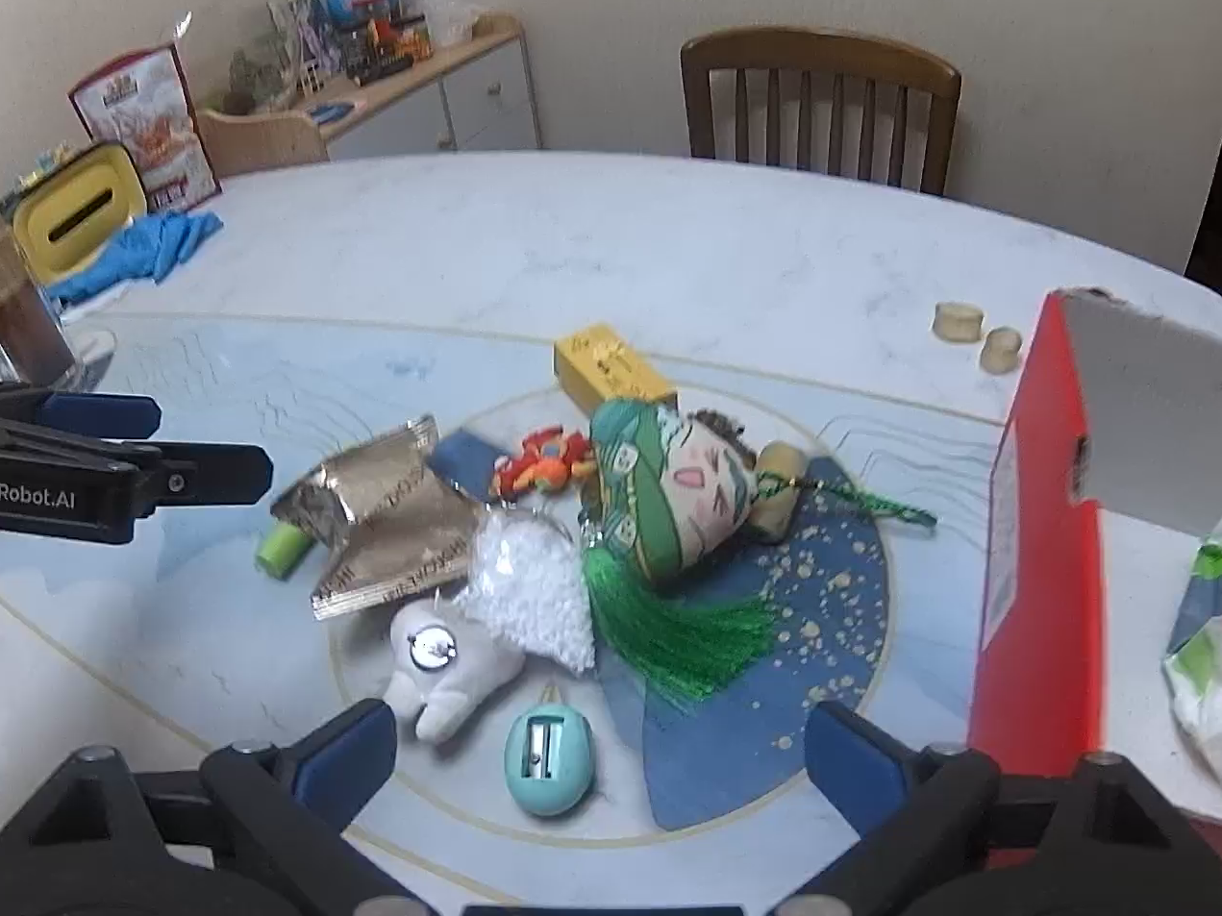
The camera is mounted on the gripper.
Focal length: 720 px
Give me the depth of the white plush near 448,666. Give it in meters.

The white plush near 448,666 sits about 0.258 meters away.

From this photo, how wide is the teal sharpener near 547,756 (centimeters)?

It's about 3.1 centimeters across.

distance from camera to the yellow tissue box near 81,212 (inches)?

23.6 inches from the camera.

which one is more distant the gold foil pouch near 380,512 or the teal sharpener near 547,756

the gold foil pouch

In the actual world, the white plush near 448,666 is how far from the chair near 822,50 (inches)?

Roughly 44.2 inches.

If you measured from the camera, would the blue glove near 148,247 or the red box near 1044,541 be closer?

The red box is closest.

